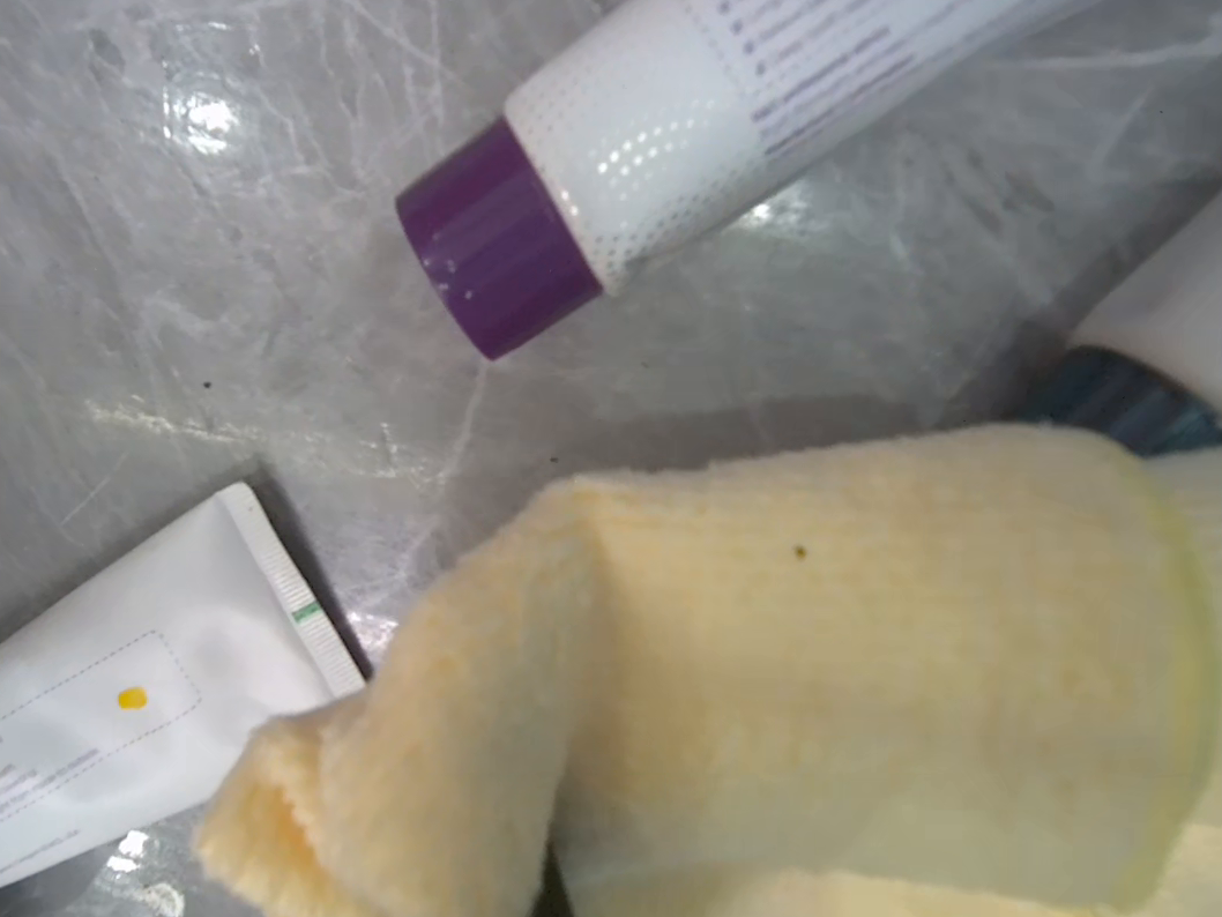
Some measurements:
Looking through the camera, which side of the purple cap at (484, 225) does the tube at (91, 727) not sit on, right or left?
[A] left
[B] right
B
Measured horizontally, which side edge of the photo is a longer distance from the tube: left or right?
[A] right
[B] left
A
